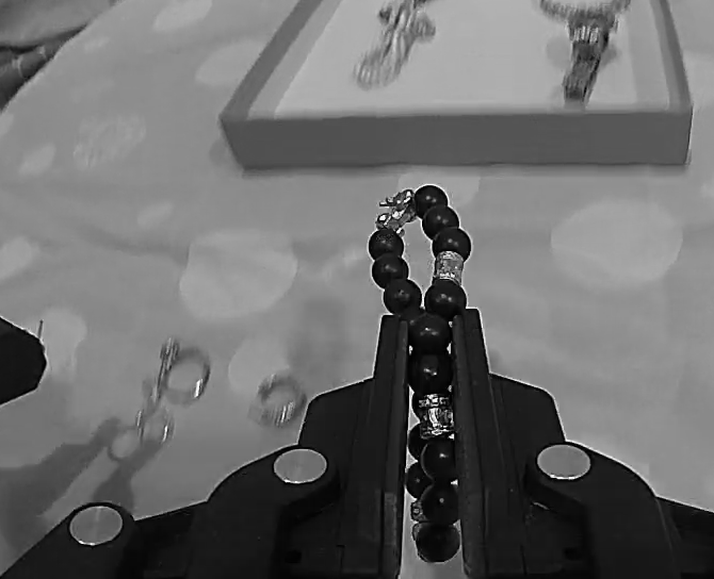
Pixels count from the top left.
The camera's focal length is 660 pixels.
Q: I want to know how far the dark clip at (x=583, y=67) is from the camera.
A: approx. 29.3 centimetres
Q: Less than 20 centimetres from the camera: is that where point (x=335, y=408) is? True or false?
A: true
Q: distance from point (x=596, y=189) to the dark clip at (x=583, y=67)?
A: approx. 8.3 centimetres
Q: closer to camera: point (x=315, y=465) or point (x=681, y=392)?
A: point (x=315, y=465)
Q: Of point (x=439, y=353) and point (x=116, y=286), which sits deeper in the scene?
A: point (x=116, y=286)
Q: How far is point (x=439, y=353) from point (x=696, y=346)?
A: approx. 12.1 centimetres
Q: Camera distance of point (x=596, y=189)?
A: approx. 24.8 centimetres
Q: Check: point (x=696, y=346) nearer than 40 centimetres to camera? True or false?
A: true
